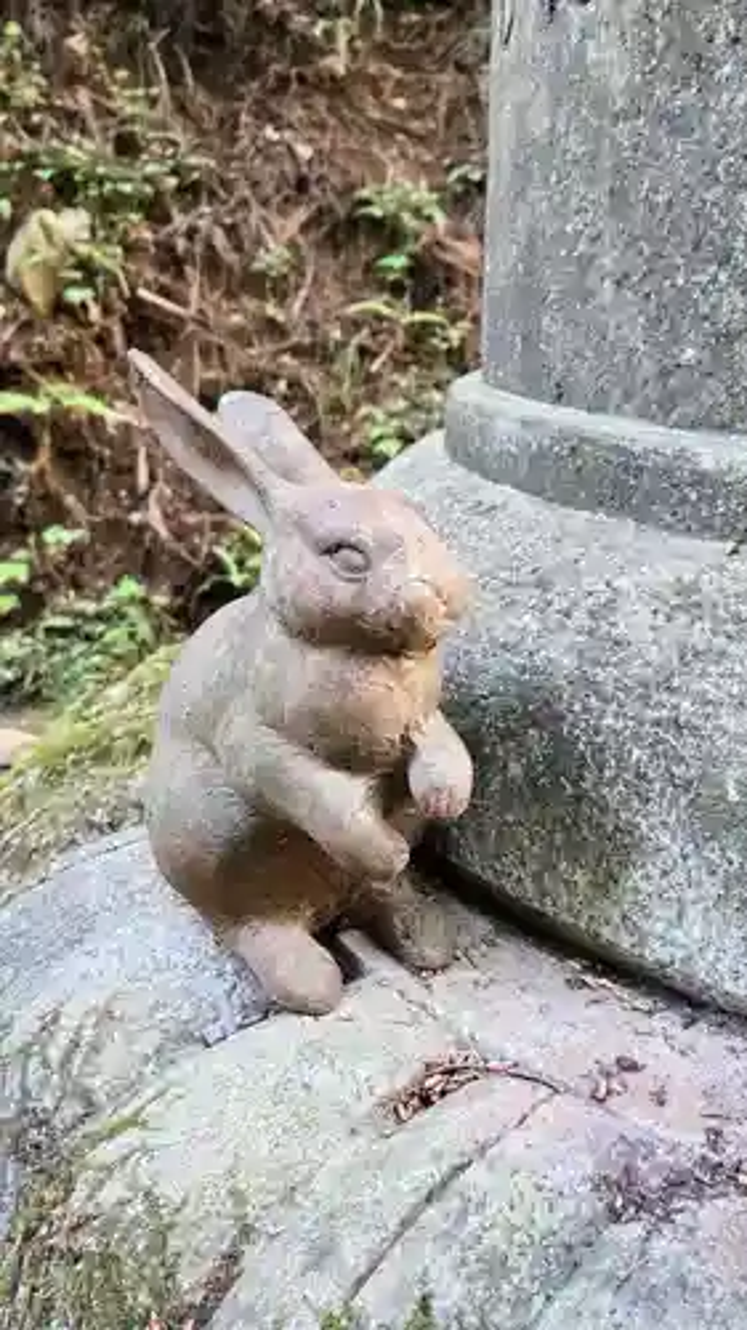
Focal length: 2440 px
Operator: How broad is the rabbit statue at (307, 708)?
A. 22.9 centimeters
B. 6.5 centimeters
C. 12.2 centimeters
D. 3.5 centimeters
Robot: C. 12.2 centimeters
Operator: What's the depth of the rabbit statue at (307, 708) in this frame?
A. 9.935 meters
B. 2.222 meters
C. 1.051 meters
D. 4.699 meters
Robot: C. 1.051 meters
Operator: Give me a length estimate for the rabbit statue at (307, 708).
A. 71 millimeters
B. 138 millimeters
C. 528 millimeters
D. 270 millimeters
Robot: D. 270 millimeters
